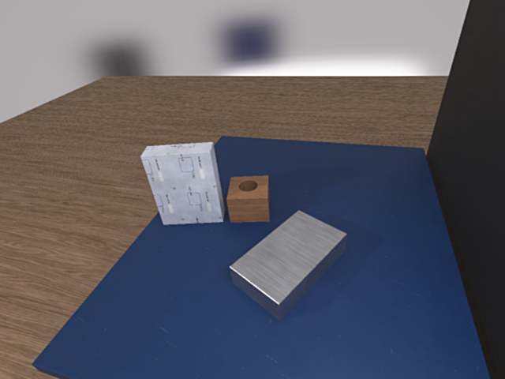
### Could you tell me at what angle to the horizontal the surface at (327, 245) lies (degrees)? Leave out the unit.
1

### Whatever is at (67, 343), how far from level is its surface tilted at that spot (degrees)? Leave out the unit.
0

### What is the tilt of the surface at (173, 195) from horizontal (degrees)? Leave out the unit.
90

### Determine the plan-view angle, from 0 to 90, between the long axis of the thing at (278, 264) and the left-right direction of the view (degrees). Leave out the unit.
46

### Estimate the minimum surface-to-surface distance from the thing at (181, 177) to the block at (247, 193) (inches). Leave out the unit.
0.8

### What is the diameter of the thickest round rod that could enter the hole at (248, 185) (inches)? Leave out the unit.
2.0

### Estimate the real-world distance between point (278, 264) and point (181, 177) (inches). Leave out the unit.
12.5

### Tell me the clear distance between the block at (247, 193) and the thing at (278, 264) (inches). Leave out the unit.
2.8

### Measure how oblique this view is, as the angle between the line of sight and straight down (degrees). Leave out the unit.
55

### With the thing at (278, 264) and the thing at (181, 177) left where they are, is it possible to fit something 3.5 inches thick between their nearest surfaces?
Yes

